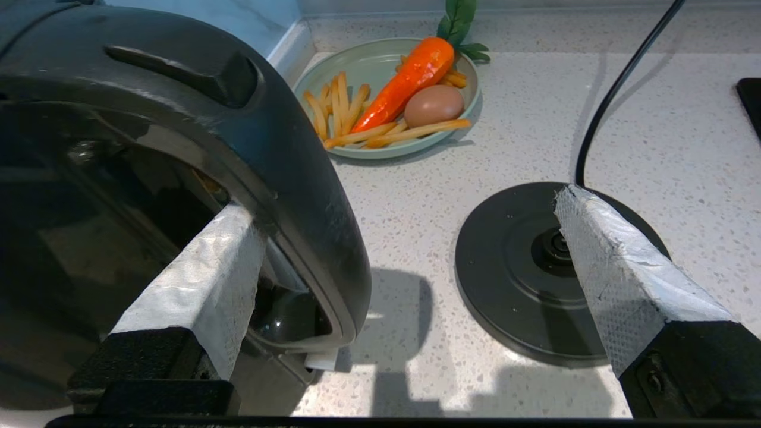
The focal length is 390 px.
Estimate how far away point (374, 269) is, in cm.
29.6
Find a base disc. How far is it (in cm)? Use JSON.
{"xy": [521, 293], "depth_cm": 24.8}
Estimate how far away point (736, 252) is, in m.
0.26
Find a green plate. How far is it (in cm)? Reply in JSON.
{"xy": [368, 61], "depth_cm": 45.4}
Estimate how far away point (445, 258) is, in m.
0.29
